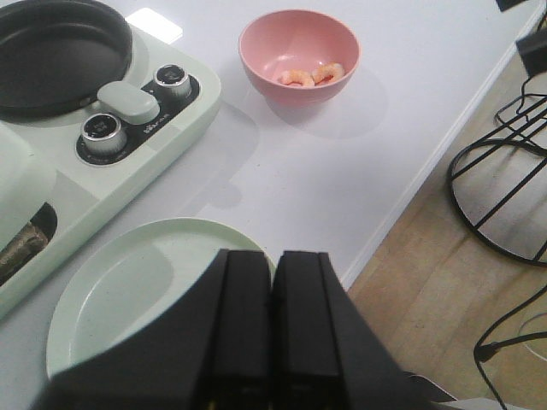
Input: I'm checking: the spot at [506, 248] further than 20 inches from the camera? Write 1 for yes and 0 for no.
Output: 1
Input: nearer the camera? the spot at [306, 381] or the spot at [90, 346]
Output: The spot at [306, 381]
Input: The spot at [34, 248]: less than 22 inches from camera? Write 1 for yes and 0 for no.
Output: 1
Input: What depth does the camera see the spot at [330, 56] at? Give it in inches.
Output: Approximately 19.9 inches
